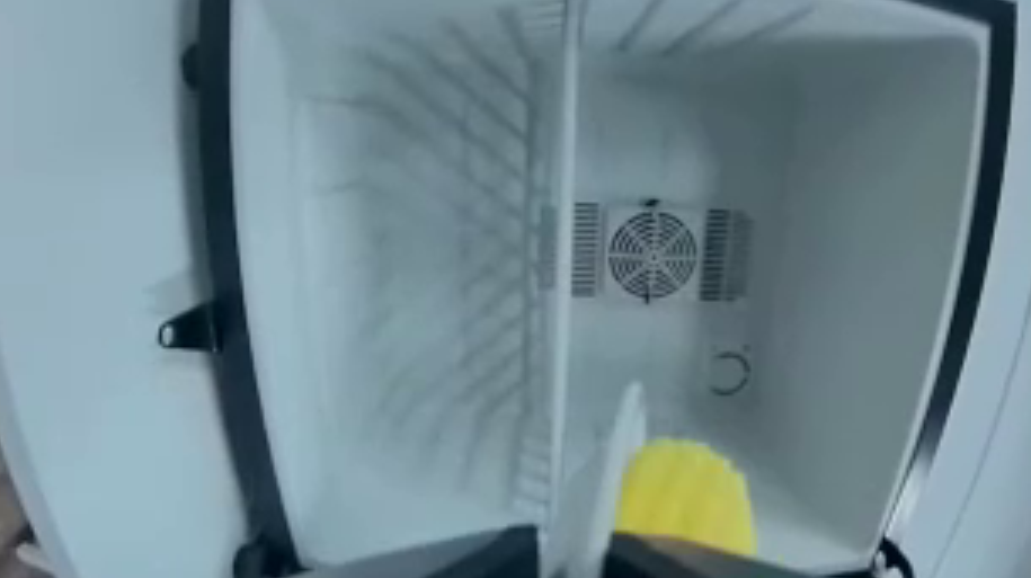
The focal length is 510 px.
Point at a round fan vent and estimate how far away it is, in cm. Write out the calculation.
Location: (650, 251)
Edge pixels: (610, 255), (698, 255)
Apparent size = 698 - 610 = 88 px
True size ≈ 8.3 cm
Distance from the camera = focal length * true size / apparent size = 510 * 8.3 / 88 = 48.1 cm
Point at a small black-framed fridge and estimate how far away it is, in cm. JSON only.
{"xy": [525, 160], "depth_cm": 44.6}
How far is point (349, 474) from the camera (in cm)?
36.9
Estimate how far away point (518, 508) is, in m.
0.375
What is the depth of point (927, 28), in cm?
24.4
